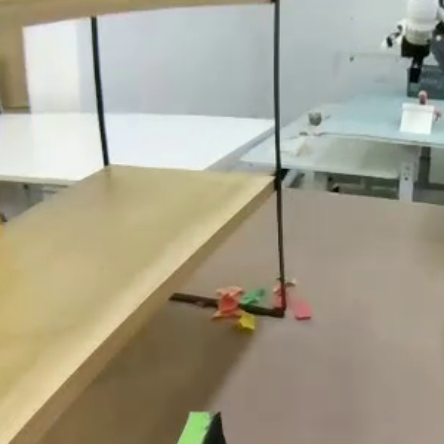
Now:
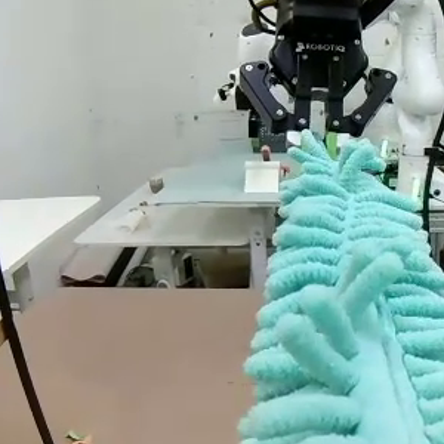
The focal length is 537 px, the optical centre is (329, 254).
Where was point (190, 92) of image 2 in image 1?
[349, 33]
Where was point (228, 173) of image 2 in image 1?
[385, 113]
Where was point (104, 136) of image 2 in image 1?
[264, 68]
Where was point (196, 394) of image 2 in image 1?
[373, 262]
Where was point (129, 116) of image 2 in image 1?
[290, 51]
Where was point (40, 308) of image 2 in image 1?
hidden
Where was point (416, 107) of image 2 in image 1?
out of view
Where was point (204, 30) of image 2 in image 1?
out of view
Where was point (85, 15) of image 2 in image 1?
out of view
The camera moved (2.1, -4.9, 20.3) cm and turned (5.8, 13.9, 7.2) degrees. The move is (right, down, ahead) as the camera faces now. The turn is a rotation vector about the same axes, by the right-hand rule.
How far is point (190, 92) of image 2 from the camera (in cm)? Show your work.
In image 1: (349, 33)
Lens distortion: too large to triangulate
Estimated depth ≈ 302.7 cm
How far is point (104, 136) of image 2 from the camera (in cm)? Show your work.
In image 1: (264, 68)
Lens distortion: too large to triangulate
Estimated depth ≈ 305.3 cm
